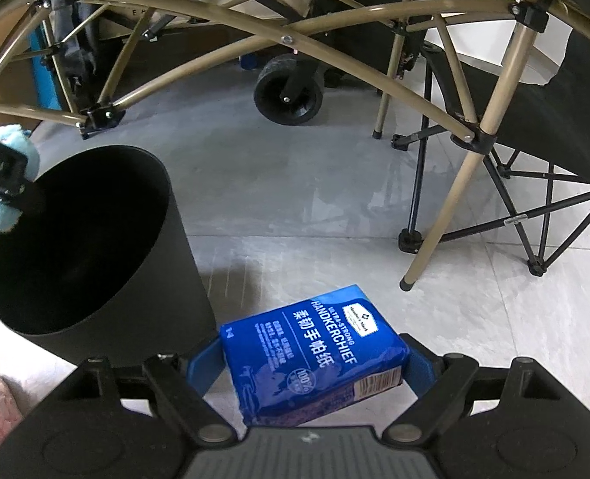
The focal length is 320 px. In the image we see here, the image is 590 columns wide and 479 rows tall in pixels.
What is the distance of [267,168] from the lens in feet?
2.249

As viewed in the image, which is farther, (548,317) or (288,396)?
(548,317)

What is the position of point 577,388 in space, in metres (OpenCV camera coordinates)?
(0.547, 0.281, 0.394)

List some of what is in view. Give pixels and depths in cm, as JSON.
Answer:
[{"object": "blue handkerchief tissue pack", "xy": [315, 361], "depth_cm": 11.2}, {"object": "black folding chair", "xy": [571, 123], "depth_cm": 41.5}, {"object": "grey tiled floor", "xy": [311, 209], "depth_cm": 61.8}, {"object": "bin", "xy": [94, 253], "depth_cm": 38.7}]

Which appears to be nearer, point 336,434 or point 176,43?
point 336,434

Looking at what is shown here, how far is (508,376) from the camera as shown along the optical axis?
0.226 feet

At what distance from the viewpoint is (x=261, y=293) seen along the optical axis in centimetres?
51.0

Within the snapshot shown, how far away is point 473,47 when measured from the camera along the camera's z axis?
3.569ft

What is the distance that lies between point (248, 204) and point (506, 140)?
1.518 feet

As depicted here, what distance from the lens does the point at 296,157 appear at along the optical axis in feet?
2.328

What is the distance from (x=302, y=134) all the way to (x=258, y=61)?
447 mm

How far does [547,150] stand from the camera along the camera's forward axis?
0.358 meters

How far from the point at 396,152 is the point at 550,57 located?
217.3 cm

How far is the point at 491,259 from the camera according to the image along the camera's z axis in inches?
22.42

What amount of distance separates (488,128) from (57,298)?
52.9cm

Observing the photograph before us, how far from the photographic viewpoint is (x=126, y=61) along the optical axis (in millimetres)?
310

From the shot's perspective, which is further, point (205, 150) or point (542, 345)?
point (205, 150)

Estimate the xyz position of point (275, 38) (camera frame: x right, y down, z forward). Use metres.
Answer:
(-0.017, -0.157, 0.217)
